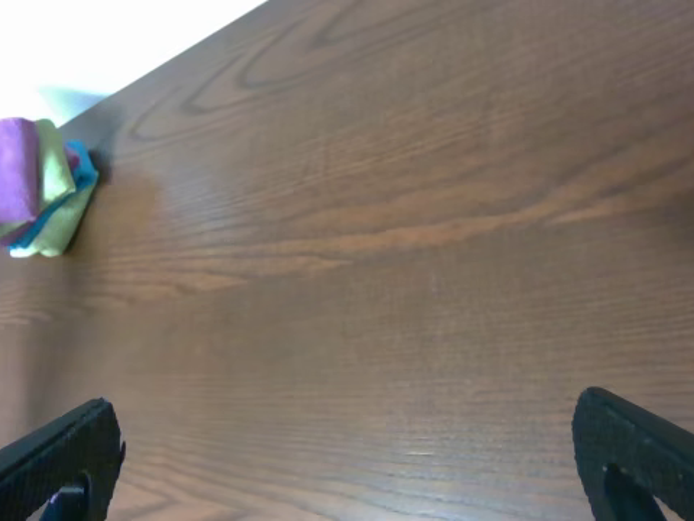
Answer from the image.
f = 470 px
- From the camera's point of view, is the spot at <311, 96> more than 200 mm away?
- yes
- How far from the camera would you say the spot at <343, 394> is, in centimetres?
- 32.6 cm
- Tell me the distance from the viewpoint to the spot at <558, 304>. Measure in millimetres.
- 269 mm
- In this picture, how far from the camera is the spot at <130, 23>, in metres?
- 0.611 m
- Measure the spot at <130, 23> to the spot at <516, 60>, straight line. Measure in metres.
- 0.523 m
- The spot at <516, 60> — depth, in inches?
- 13.1 in
